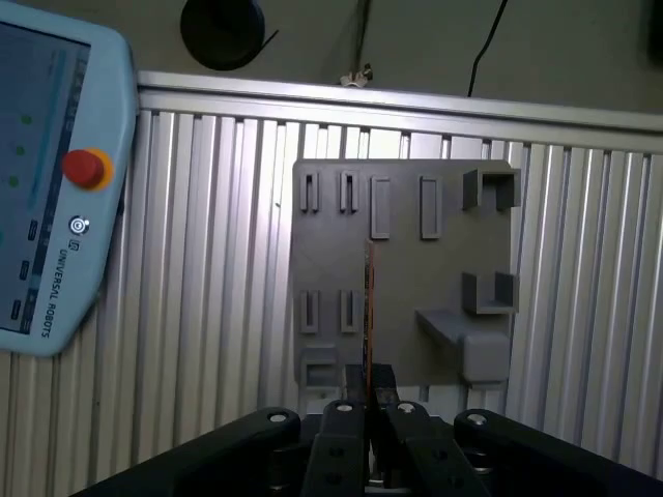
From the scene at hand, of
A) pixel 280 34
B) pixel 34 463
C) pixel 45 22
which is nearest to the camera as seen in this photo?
pixel 45 22

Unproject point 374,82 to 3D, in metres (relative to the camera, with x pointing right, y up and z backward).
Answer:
(0.124, 0.499, -1.195)

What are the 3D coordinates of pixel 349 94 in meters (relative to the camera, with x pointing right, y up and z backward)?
(0.016, 0.149, -0.385)

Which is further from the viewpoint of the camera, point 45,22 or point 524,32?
point 524,32

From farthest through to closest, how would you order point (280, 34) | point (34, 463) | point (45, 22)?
point (280, 34)
point (34, 463)
point (45, 22)

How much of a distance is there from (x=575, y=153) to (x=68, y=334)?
0.501 meters

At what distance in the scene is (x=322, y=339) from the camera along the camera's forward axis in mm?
386

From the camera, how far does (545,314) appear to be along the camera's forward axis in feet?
1.309

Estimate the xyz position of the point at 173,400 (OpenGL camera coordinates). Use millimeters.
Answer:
(-153, -142, -392)

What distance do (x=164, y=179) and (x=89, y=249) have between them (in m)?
0.090

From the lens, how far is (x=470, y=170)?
0.382 m

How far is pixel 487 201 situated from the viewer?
385 millimetres

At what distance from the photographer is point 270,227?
1.277ft

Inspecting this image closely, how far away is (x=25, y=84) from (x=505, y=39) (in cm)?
125.3

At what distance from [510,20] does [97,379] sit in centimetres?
137.1

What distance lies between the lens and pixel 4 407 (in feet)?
1.279

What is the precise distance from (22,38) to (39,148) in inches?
3.68

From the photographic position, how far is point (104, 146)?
0.349 metres

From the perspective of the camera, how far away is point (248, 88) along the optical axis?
38.2 cm

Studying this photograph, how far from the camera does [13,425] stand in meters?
0.393

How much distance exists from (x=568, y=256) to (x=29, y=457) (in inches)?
22.10

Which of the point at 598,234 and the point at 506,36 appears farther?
the point at 506,36

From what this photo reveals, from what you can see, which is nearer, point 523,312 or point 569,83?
point 523,312
